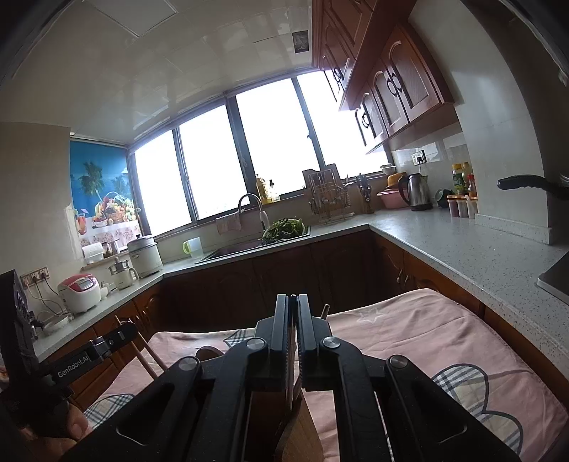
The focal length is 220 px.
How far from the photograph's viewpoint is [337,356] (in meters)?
0.066

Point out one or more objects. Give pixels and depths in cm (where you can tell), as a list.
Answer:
- grey speckled counter [462, 245]: 48.6 cm
- white rice cooker [79, 292]

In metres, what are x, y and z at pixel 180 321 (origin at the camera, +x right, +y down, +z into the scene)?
(-0.828, 0.588, 1.450)

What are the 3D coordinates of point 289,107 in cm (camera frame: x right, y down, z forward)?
(0.4, -129.4, 179.7)

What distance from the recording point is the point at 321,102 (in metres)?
1.758

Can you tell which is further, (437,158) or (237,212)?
(237,212)

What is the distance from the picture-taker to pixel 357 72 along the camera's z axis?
3.064 ft

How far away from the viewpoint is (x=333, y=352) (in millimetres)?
68

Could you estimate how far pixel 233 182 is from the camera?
6.528 feet

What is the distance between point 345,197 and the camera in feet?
5.046

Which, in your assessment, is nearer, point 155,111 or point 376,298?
point 376,298

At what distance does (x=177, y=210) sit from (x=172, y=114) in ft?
3.513

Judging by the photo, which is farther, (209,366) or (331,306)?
(331,306)

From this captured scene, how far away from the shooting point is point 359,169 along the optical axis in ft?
5.987

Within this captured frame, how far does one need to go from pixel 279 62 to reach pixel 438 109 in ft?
5.146

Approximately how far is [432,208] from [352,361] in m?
1.378

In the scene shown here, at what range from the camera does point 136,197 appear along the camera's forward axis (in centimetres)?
202.4

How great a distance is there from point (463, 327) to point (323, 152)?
185.9cm
